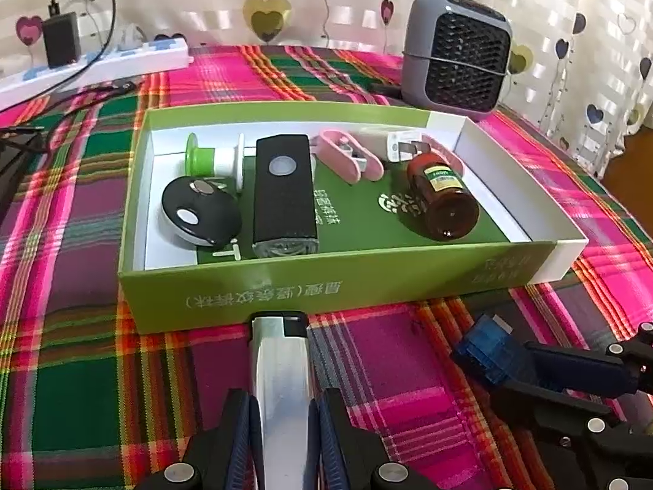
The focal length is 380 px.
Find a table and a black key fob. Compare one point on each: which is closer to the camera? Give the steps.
Table: pixel (36, 408), depth ≈ 12.0 cm
Black key fob: pixel (200, 217), depth ≈ 16.1 cm
Compare the depths: 12.0 < 16.1
Closer: table
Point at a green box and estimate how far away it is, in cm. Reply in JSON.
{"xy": [282, 285], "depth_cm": 13.7}
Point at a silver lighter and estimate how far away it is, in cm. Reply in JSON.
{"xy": [283, 408], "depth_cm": 11.8}
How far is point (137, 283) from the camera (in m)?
0.121
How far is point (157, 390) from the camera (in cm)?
13.1
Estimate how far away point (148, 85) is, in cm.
32.5
